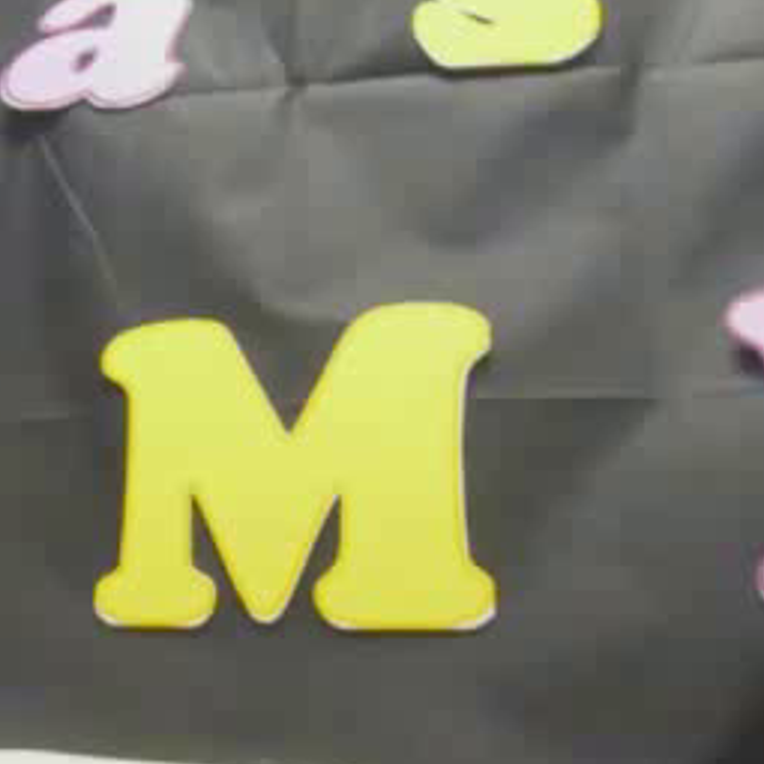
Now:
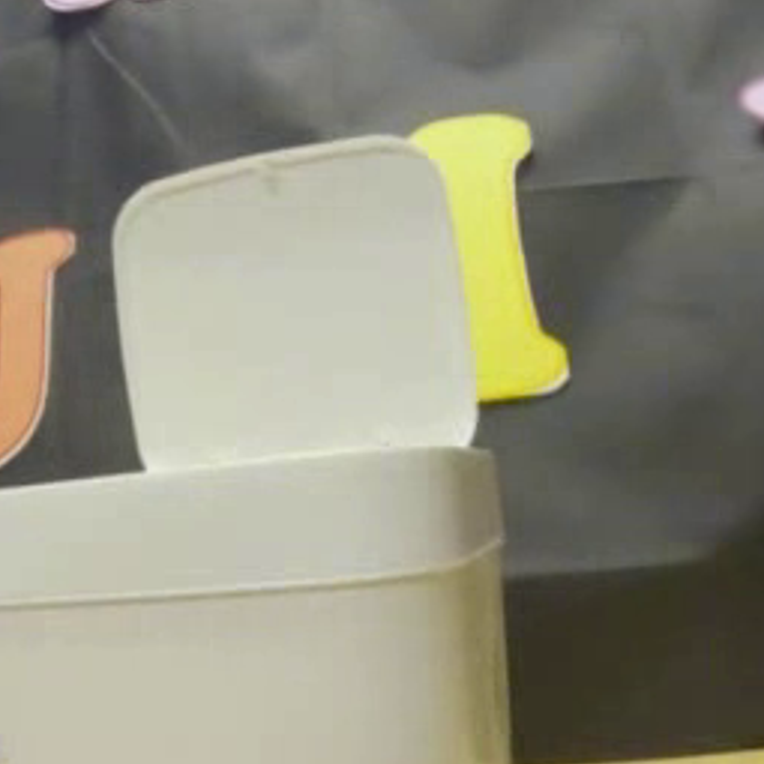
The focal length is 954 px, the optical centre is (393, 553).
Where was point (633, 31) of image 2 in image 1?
[622, 215]
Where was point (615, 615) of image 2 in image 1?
out of view
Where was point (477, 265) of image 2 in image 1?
[412, 477]
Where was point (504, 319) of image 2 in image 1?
[433, 542]
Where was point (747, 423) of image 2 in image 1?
[679, 684]
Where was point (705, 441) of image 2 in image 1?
[629, 696]
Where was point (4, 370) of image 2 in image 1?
out of view
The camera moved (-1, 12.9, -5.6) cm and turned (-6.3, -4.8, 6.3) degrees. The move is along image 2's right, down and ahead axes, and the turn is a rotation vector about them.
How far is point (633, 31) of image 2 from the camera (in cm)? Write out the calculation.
Match in image 1: (622, 215)
Lens distortion: too large to triangulate
Depth ≈ 77.3 cm
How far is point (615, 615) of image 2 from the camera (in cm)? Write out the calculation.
Match in image 1: out of view, so can't triangulate
Depth ≈ 78.8 cm
